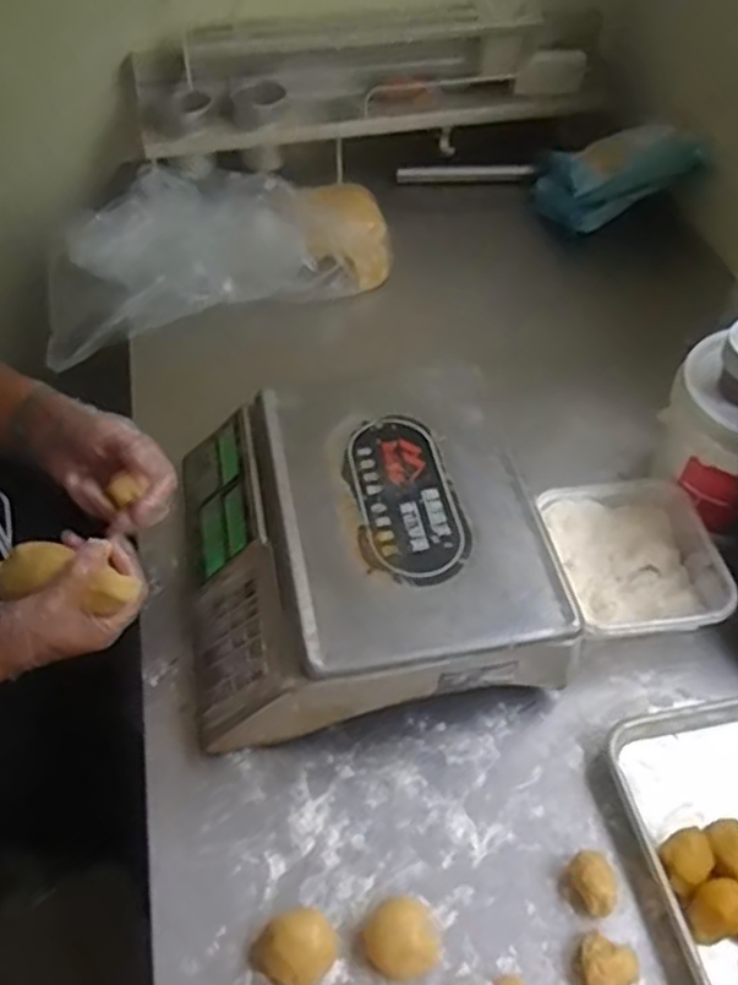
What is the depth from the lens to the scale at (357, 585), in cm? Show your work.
Edges: (193, 697), (582, 621)
Actual size across the view ≈ 37.9 cm
Size in pixels = √((582 − 193)² + (697 − 621)²) = 396 px
Focal length ≈ 820 px
Distance from the camera = focal length × actual size / size in pixels = 820 × 37.9 / 396 = 78.5 cm
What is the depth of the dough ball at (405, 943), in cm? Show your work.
Edges: (400, 894), (400, 982)
Actual size across the view ≈ 6.5 cm
Size in pixels = 982 − 894 = 88 px
Distance from the camera = focal length × actual size / size in pixels = 820 × 6.5 / 88 = 60.6 cm
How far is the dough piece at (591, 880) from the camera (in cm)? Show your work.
Edges: (591, 849), (591, 918)
Actual size across the view ≈ 5.3 cm
Size in pixels = 918 − 849 = 69 px
Distance from the camera = focal length × actual size / size in pixels = 820 × 5.3 / 69 = 63.0 cm
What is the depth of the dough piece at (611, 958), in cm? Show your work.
Edges: (576, 963), (639, 963)
Actual size across the view ≈ 4.7 cm
Size in pixels = 639 − 576 = 63 px
Distance from the camera = focal length × actual size / size in pixels = 820 × 4.7 / 63 = 61.2 cm
